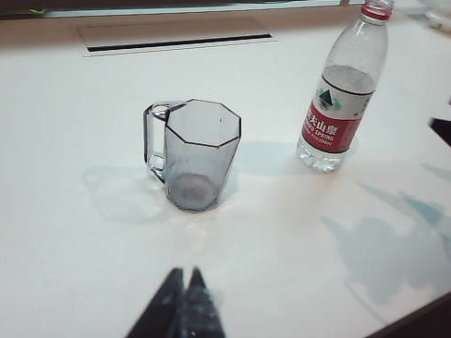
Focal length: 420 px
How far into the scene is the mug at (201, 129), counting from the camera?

47 centimeters or so.

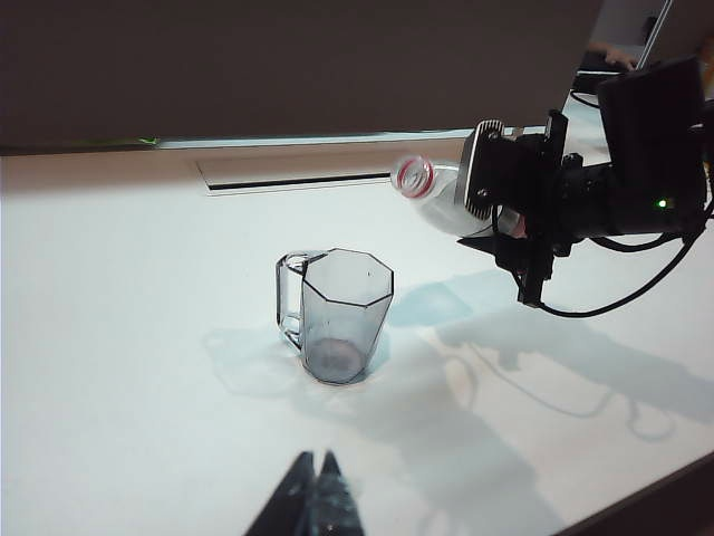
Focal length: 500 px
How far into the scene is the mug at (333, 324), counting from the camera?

42 centimeters or so.

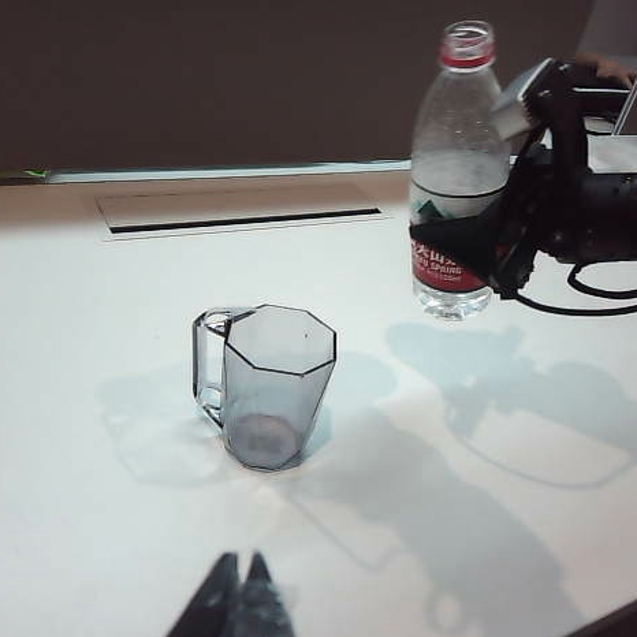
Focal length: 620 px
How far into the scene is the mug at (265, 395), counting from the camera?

42 centimeters or so.

